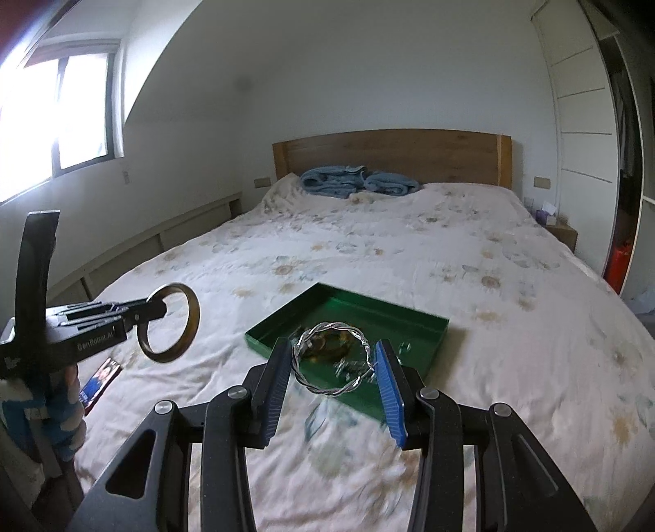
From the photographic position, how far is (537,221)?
50.68 inches

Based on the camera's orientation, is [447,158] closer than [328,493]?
No

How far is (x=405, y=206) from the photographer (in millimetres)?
1300

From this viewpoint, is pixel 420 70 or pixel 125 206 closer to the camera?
pixel 125 206

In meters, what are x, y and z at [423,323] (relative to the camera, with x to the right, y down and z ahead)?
(0.168, 0.082, 0.447)

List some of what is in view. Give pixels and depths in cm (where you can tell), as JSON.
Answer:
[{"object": "green tray", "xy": [434, 332], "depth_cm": 43.3}, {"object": "twisted silver bangle", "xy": [328, 393]}]

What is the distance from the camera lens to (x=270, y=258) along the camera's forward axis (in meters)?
0.82

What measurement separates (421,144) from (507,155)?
66.2cm

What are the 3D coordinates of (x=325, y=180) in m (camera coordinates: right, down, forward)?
(-0.052, -0.633, 1.540)

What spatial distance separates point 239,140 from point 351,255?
1.92 m

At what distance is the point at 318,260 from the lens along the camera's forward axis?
76.3cm

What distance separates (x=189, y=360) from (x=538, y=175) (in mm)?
2323

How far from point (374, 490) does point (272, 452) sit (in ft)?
0.44

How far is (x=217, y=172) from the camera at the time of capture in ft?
6.09

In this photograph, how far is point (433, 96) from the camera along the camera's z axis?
1379 mm

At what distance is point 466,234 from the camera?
0.87 m

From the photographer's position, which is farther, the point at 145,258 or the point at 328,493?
the point at 145,258

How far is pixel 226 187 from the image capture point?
2015mm
